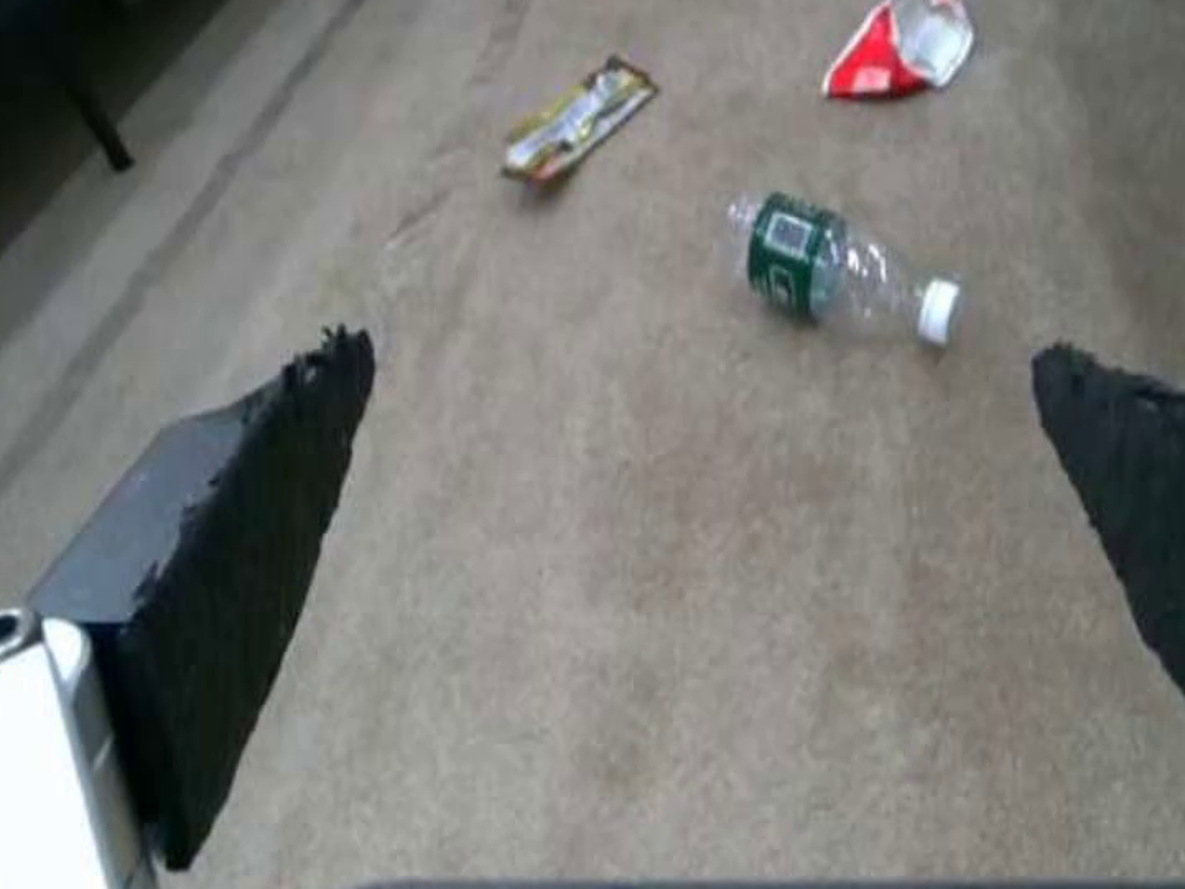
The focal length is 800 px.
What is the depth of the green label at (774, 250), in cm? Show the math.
Real size ≈ 4.6 cm
Edge pixels: (751, 243), (813, 262)
Size in pixels = √((813 − 751)² + (262 − 243)²) = 65 px
Distance from the camera = focal length × real size ÷ size in pixels = 800 × 4.6 ÷ 65 = 56.6 cm
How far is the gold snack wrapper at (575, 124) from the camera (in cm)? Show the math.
Real size ≈ 6.5 cm
Edge pixels: (558, 101), (593, 148)
Size in pixels = √((593 − 558)² + (148 − 101)²) = 59 px
Distance from the camera = focal length × real size ÷ size in pixels = 800 × 6.5 ÷ 59 = 88.1 cm
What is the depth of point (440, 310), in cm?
73.3
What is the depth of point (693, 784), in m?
0.425
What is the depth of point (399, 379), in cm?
68.7
